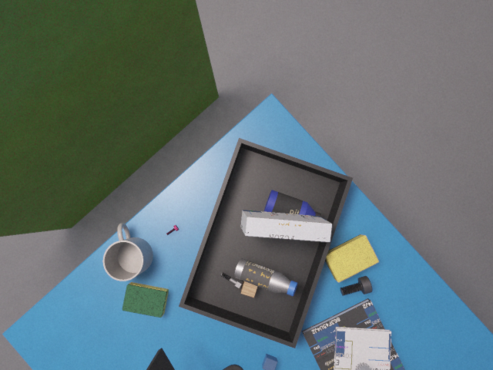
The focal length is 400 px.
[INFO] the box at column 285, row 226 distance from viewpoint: 77.6 centimeters
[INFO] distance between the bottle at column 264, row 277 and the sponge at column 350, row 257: 20.0 centimeters
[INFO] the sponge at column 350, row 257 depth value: 88.9 centimeters
